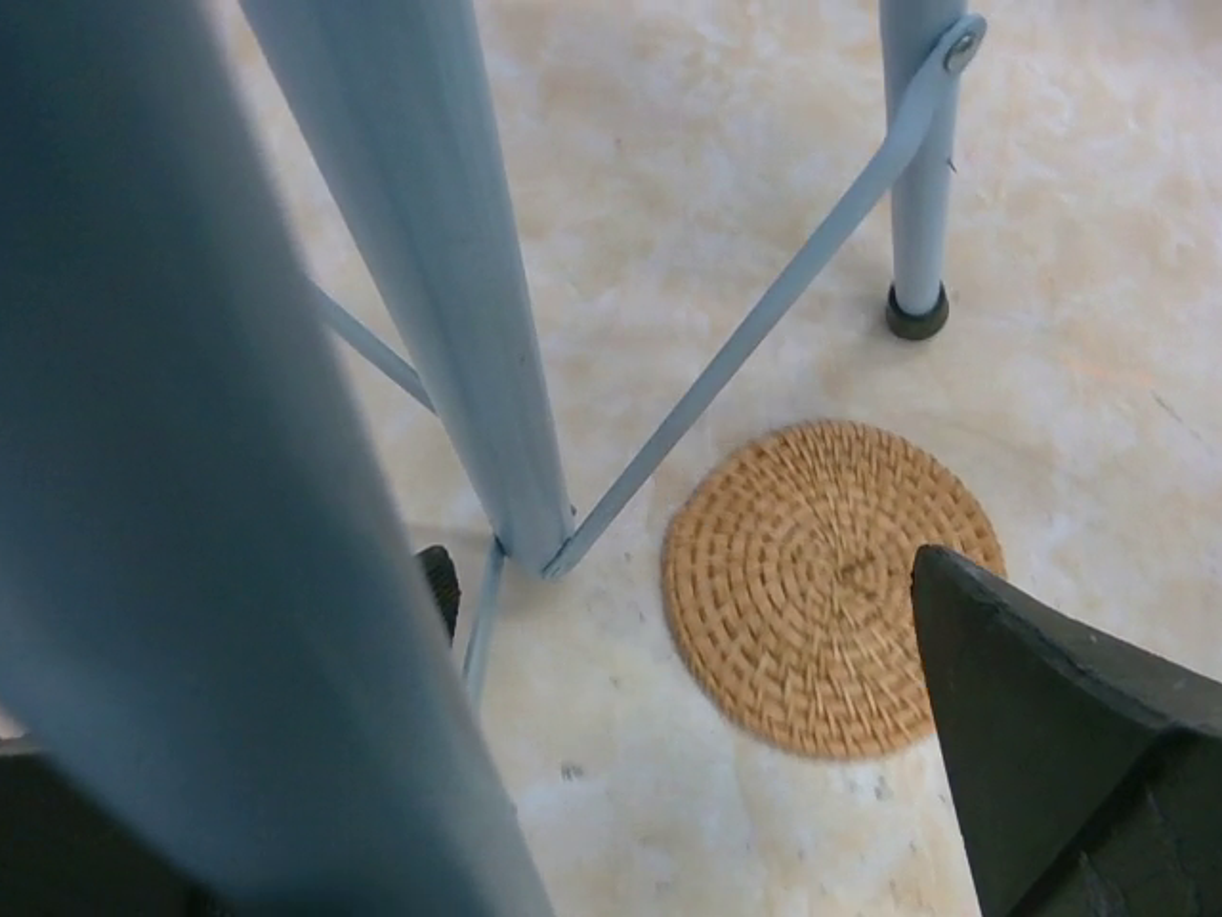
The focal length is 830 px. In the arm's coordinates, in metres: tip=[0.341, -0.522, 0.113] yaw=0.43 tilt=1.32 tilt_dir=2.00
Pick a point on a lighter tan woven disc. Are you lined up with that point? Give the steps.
Lighter tan woven disc: pixel (802, 526)
Going straight down, the gripper lands at: (673, 667)
Offset right in the image ~ 0.037 m
Offset up in the image ~ 0.040 m
Image right, in the arm's axes = (cos(yaw), sin(yaw)) = (cos(0.43), sin(0.43)) = (0.909, 0.417)
Image up, in the arm's axes = (-sin(yaw), cos(yaw)) = (-0.417, 0.909)
Move = offset right * image right + offset up * image up = 0.037 * (0.909, 0.417) + 0.040 * (-0.417, 0.909) = (0.017, 0.052) m
New position = tip + move = (0.341, -0.522) + (0.017, 0.052) = (0.358, -0.470) m
Length of the move = sqrt(0.017**2 + 0.052**2) = 0.055 m
Lined up (within 0.02 m)? 0.055 >= 0.02, so no
